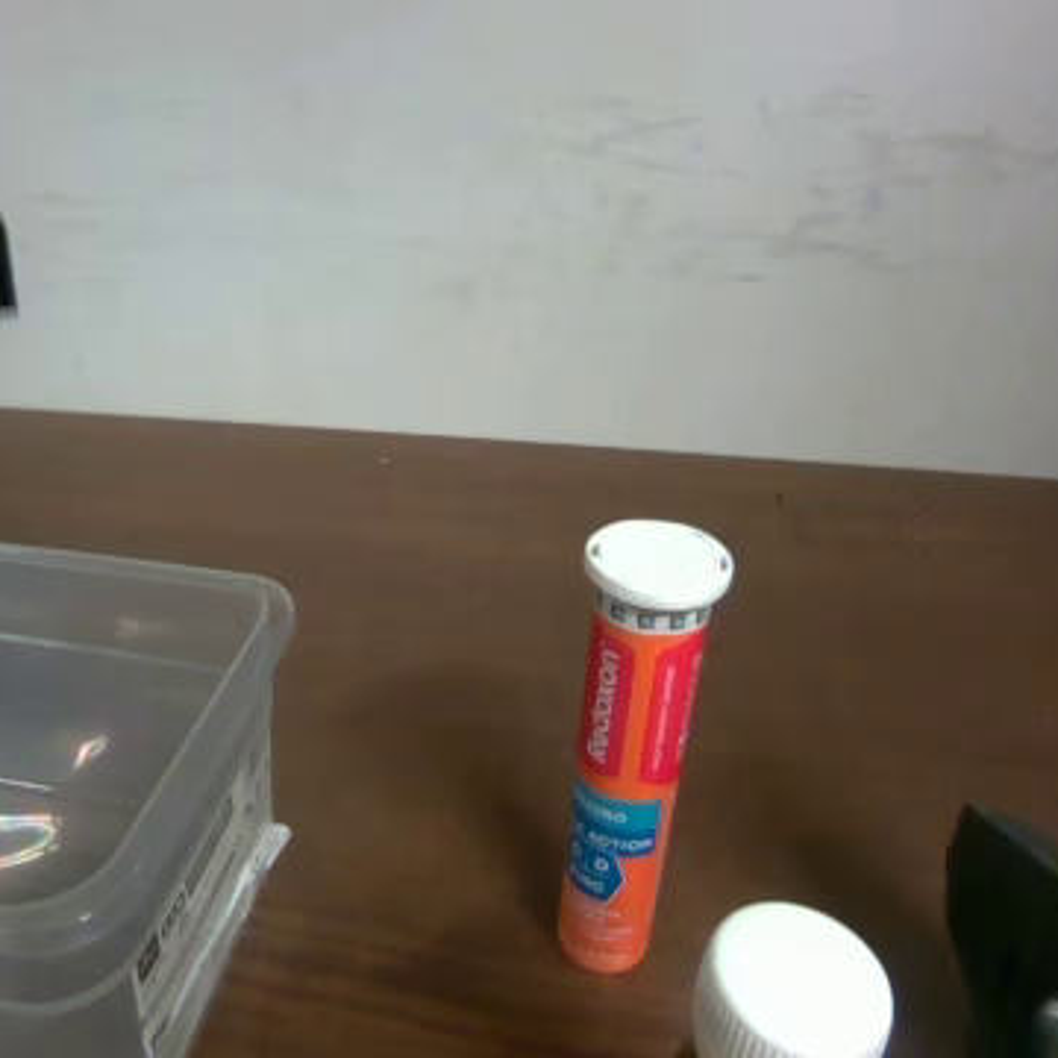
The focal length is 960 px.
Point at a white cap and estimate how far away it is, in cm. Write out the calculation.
Position in the image: (789, 985)
Opposite edges: (697, 980), (886, 980)
Span in pixels = 886 - 697 = 189 px
Real span ≈ 2.9 cm
Distance = focal length × real span / span in pixels = 960 × 2.9 / 189 = 14.7 cm
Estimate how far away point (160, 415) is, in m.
0.649
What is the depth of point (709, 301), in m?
0.553
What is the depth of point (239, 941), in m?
0.288
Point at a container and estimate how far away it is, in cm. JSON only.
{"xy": [659, 568], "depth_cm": 22.0}
